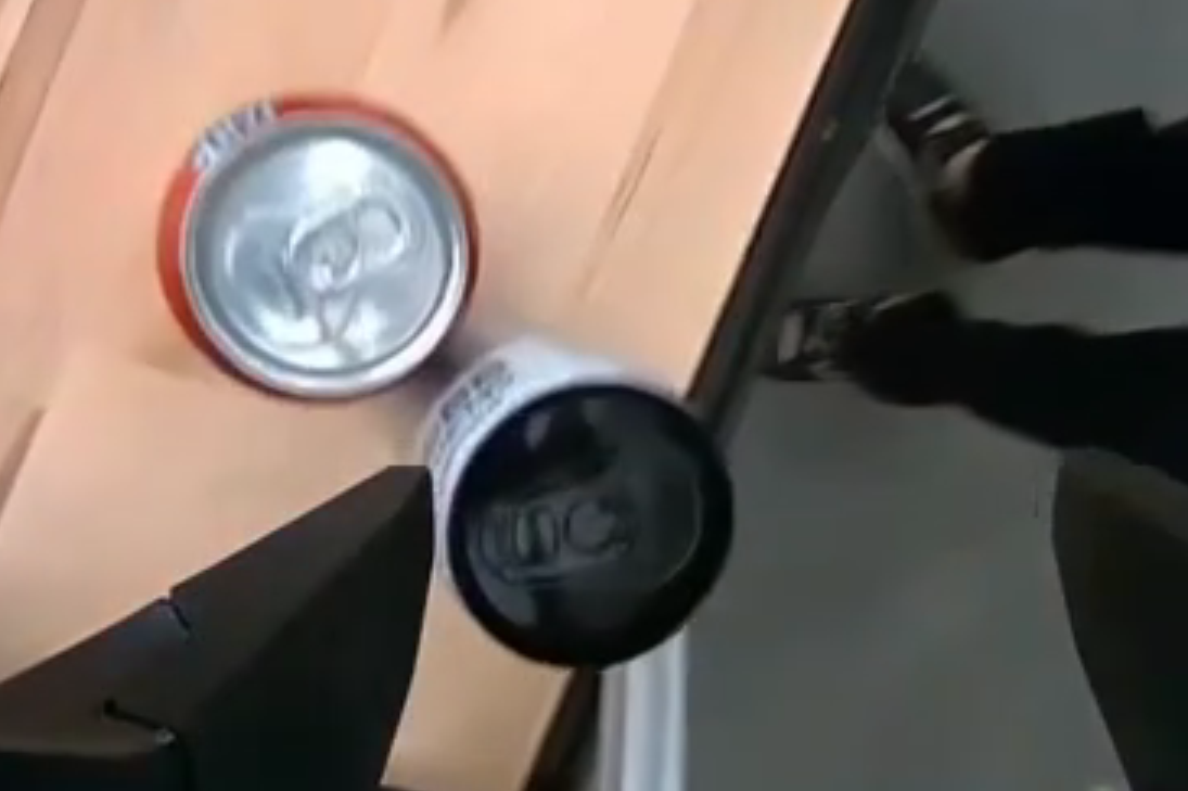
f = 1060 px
Operator: Estimate depth: the black can at (584, 519). No need to be exact.
Robot: 8 inches
Operator: Camera distance of the red can at (320, 252)? No need to be exact.
Robot: 8 inches
Operator: Width across the red can at (320, 252), please. No need to be exact.
Robot: 2 inches
